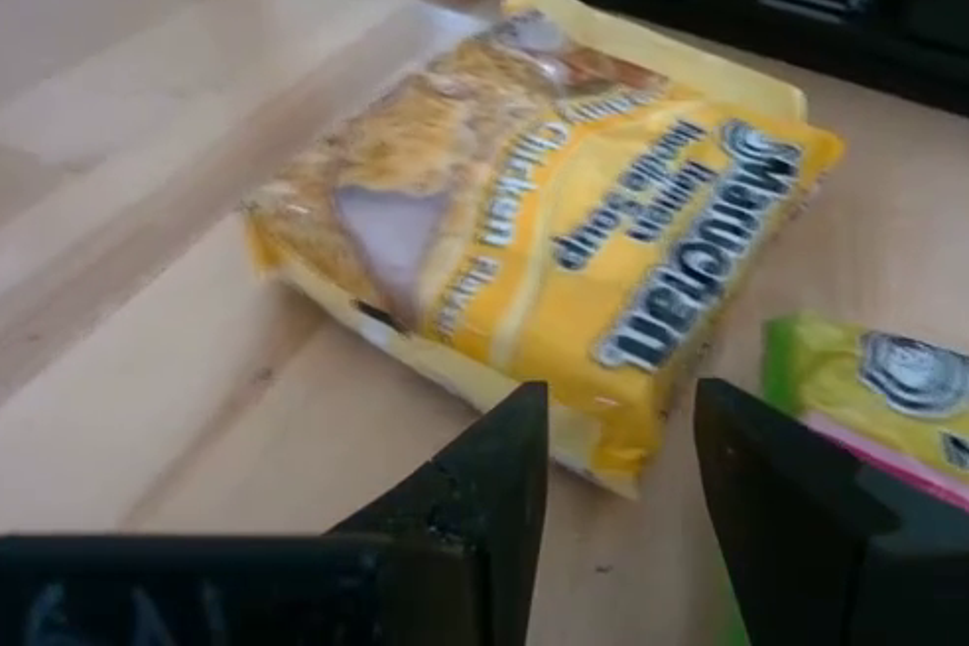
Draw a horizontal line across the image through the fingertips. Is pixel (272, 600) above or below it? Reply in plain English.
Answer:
In the image, pixel (272, 600) is below the fingertips.
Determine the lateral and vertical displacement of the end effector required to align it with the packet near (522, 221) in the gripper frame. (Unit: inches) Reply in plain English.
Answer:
Pointing the fingers straight at the packet near (522, 221) calls for a shift of 0.7 inches to the left and 0.8 inches up.
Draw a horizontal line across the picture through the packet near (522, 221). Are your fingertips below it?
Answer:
Yes.
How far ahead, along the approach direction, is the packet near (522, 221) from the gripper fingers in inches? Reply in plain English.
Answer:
In the pointing direction, the distance still to close between the jaws and the packet near (522, 221) is 1.7 inches.
